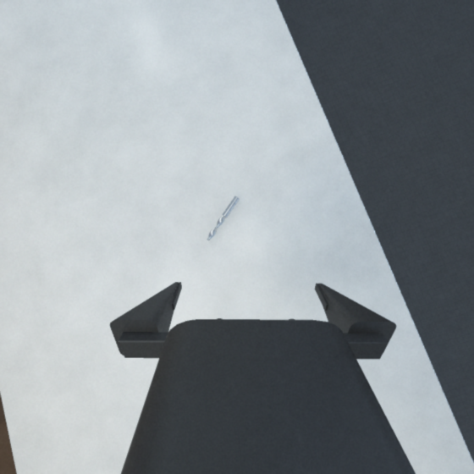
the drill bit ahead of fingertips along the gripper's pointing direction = 0.14 m.
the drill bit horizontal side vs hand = Left.
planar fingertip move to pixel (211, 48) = 0.05 m to the left, 0.20 m up.
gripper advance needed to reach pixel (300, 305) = 0.08 m.
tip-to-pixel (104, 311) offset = 0.19 m to the left, 0.13 m down, 0.09 m forward.
